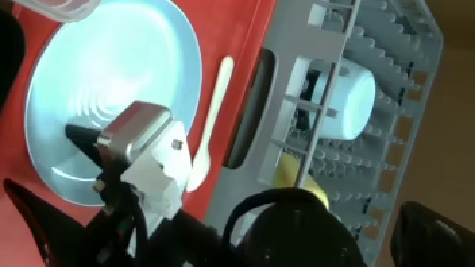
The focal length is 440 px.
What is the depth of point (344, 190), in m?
0.732
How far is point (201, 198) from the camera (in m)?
0.501
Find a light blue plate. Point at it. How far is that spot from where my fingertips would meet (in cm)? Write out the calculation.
Where the fingertips would meet: pixel (180, 223), depth ~ 9.5 cm
Light blue plate: pixel (122, 55), depth ~ 37.5 cm
Ahead = object depth - fingertip depth = 37.5 - 9.5 = 28.0 cm
Right of the fingertips ~ -5.2 cm
Down from the fingertips ~ -4.5 cm
Straight-line distance = sqrt(ahead**2 + right**2 + down**2) = sqrt(28.0**2 + (-5.2)**2 + (-4.5)**2) = 28.8 cm
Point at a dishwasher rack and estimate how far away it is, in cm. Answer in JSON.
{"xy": [352, 14], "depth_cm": 47.7}
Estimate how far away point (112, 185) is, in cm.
24.1
